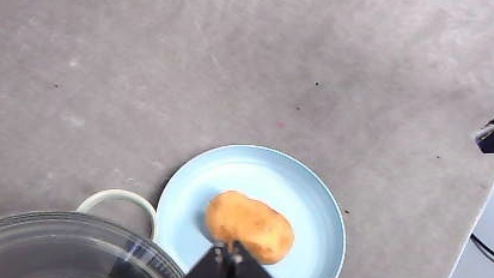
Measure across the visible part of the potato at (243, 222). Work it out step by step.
True size ≈ 9.4 cm
Edge pixels: (208, 205), (290, 247)
Apparent size = sqrt((290 - 208)^2 + (247 - 205)^2) = 92 px
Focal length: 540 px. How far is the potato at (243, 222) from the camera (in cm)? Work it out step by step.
Distance from the camera = focal length * true size / apparent size = 540 * 9.4 / 92 = 55.2 cm
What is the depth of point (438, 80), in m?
0.744
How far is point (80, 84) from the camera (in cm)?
66.1
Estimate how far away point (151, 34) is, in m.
0.722
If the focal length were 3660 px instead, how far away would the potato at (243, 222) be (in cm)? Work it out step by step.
Distance from the camera = focal length * true size / apparent size = 3660 * 9.4 / 92 = 374.0 cm
